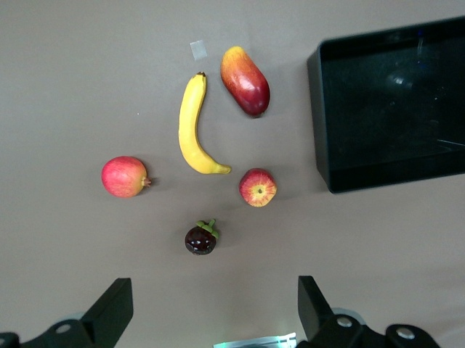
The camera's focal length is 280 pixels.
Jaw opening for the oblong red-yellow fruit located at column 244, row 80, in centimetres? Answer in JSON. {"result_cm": 6.1}
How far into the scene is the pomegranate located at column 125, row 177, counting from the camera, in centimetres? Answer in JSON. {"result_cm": 49.4}
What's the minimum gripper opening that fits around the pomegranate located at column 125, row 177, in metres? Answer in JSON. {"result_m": 0.077}
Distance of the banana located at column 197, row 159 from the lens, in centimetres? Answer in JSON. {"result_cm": 52.3}
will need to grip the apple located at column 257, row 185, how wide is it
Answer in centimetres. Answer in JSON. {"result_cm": 6.5}
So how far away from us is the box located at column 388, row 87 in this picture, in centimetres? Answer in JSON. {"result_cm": 51.8}
